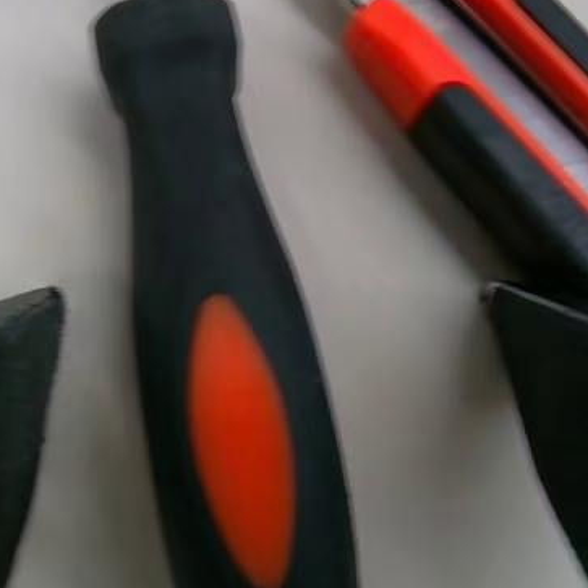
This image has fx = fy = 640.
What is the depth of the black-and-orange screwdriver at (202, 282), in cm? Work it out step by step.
True size ≈ 2.2 cm
Opposite edges: (133, 294), (290, 269)
Size in pixels = √((290 − 133)² + (294 − 269)²) = 159 px
Depth = focal length × true size / size in pixels = 640 × 2.2 / 159 = 8.9 cm
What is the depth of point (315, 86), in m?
0.111
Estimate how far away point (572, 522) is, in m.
0.075
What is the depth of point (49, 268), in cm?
10.5
